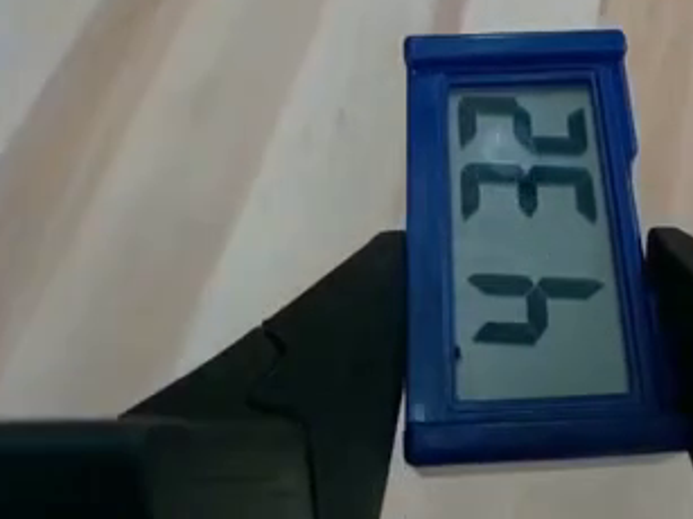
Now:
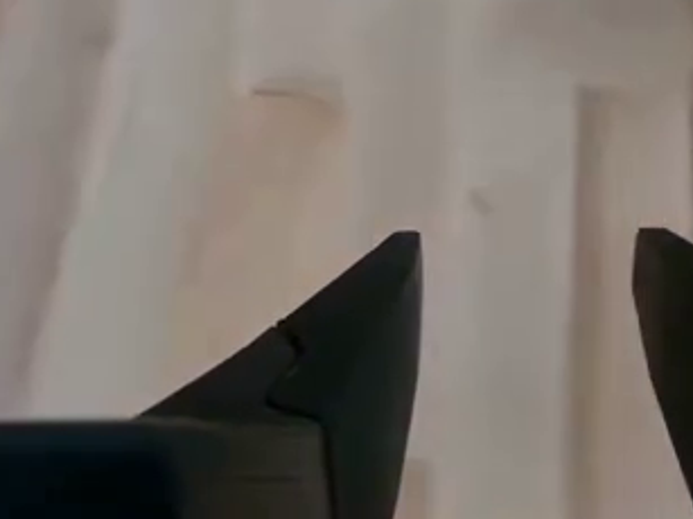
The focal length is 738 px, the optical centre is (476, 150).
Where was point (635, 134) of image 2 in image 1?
out of view
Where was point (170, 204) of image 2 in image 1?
out of view
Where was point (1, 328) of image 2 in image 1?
out of view
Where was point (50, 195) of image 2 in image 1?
out of view
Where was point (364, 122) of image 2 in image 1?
out of view
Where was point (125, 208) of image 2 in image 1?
out of view
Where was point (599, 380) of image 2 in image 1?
out of view
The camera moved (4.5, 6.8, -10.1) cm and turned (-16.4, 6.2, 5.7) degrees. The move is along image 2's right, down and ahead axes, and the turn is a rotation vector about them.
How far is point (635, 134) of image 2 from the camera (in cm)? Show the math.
Same point in image 1: out of view, so can't triangulate
Depth by eye ≈ 27.8 cm
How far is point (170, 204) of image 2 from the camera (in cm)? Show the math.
Same point in image 1: out of view, so can't triangulate
Depth by eye ≈ 26.3 cm
